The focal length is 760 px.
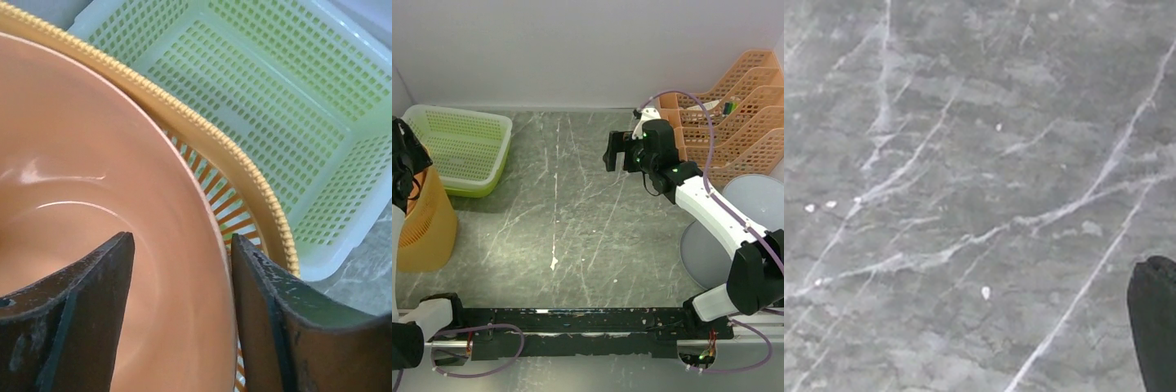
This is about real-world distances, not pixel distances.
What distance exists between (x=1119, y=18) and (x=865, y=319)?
0.590 ft

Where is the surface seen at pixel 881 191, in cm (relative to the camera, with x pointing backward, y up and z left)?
(-35.5, 0.2, 4.7)

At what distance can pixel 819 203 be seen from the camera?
35.9cm

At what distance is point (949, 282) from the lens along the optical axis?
343 millimetres

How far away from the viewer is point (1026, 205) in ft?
1.125

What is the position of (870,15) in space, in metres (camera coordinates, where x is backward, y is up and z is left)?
(-0.370, 0.089, 0.054)

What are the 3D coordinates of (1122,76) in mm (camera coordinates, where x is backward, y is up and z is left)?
(-344, 54, -63)

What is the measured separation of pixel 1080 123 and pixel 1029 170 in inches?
1.22

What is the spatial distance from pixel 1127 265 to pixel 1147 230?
0.017m

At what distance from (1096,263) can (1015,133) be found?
0.224ft

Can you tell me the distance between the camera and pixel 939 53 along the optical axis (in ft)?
1.182

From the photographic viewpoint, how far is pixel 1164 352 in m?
0.133

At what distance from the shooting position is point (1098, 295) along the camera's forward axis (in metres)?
0.332

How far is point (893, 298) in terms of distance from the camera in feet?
1.137

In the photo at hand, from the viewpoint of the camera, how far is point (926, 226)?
349mm

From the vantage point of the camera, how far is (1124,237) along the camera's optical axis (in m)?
0.334
